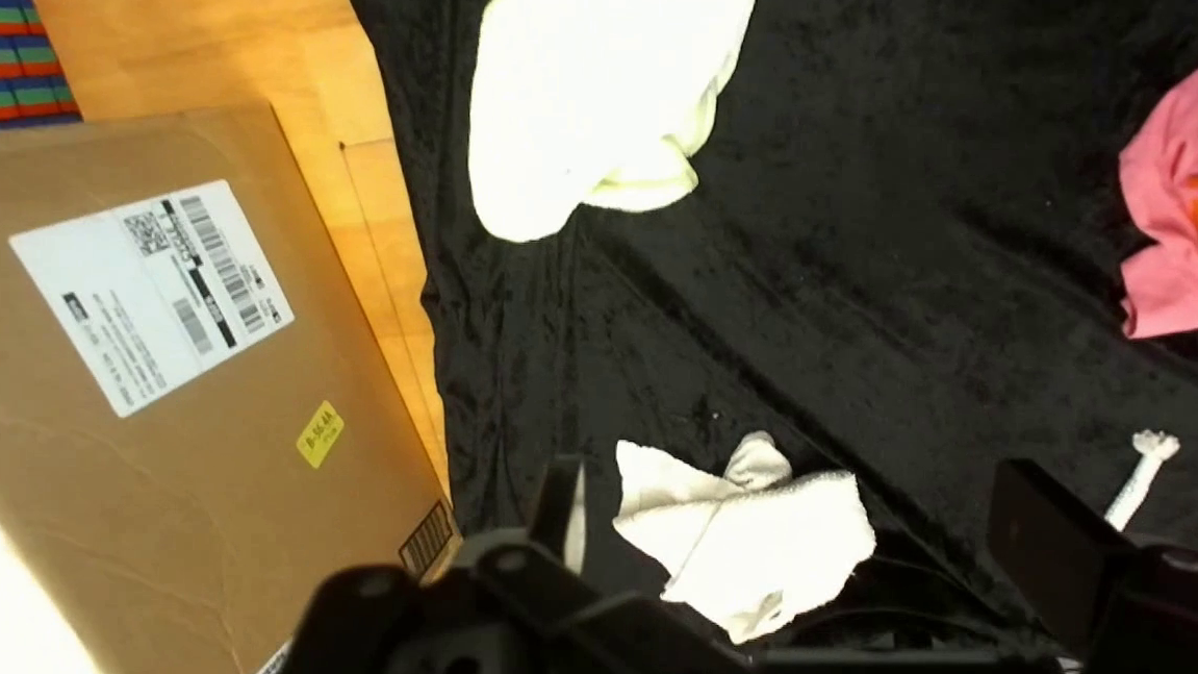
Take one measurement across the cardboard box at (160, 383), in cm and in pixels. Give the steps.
True span ≈ 32.1 cm
Opposite edges: (45, 128), (279, 646)
Span in the image = sqrt((279 - 45)^2 + (646 - 128)^2) = 568 px
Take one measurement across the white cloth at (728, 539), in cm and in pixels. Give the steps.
True span ≈ 18.0 cm
Opposite edges: (634, 545), (872, 530)
Span in the image = sqrt((872 - 634)^2 + (545 - 530)^2) = 238 px
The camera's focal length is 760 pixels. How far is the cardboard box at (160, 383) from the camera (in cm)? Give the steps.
Distance from the camera = focal length * true span / span in the image = 760 * 32.1 / 568 = 43.0 cm
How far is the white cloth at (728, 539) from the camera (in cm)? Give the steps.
Distance from the camera = focal length * true span / span in the image = 760 * 18.0 / 238 = 57.5 cm
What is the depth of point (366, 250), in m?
0.598
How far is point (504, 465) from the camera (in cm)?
64.4
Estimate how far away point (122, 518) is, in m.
0.396
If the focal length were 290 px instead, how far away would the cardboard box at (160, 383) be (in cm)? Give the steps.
Distance from the camera = focal length * true span / span in the image = 290 * 32.1 / 568 = 16.4 cm
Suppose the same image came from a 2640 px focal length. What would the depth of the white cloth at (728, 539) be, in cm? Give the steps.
Distance from the camera = focal length * true span / span in the image = 2640 * 18.0 / 238 = 199.7 cm
